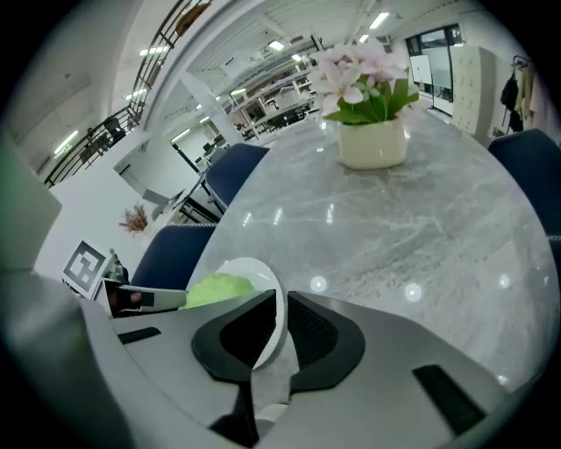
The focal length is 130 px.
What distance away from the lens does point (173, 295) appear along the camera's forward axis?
16.9cm

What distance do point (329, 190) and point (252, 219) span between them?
0.159 metres

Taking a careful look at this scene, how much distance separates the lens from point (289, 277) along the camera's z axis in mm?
161

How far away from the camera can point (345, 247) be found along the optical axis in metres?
0.150

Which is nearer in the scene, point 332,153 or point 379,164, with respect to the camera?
point 379,164

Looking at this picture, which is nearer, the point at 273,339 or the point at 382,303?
the point at 382,303

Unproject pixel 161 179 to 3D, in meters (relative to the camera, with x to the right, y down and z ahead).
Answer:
(-4.434, -1.812, 3.771)

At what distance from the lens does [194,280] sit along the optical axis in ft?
0.801

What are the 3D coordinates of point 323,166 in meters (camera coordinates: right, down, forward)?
(0.091, -0.136, 0.268)

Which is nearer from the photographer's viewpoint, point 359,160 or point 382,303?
point 382,303

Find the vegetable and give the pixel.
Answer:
(216,288)

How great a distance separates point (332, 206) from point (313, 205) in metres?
0.032

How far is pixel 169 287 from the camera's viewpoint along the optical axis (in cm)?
28.5

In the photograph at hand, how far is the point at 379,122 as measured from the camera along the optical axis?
0.448ft

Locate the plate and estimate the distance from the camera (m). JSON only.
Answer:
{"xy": [252, 267], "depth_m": 0.186}

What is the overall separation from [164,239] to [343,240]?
1.493 ft

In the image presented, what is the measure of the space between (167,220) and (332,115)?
102.0 cm

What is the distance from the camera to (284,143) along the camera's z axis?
1.585 feet

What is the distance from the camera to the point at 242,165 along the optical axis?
523 mm
